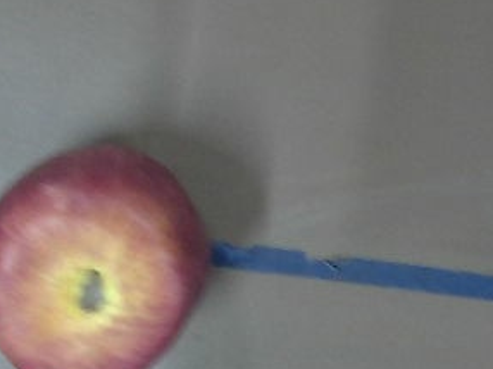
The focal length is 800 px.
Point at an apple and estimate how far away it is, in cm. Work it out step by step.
Position in the image: (90, 256)
Endpoints: (3, 353), (176, 180)
Size in pixels = √((176 − 3)² + (353 − 180)²) = 245 px
True size ≈ 7.6 cm
Distance from the camera = focal length × true size ÷ size in pixels = 800 × 7.6 ÷ 245 = 24.8 cm
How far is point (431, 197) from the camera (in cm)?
29.3
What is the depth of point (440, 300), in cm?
29.8
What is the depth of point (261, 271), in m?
0.297
